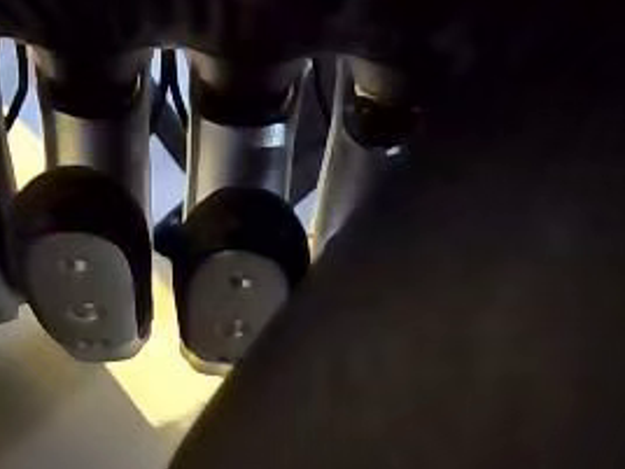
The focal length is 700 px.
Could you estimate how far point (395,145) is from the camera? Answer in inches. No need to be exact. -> Roughly 3 in from the viewpoint.
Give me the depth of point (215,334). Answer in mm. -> The depth is 115 mm.
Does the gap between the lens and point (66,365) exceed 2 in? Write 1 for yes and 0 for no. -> 1
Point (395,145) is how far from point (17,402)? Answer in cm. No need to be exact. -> I'd say 9 cm.
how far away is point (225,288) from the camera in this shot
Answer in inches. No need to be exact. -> It's 4 in away.
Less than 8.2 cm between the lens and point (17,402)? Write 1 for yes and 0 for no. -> 0
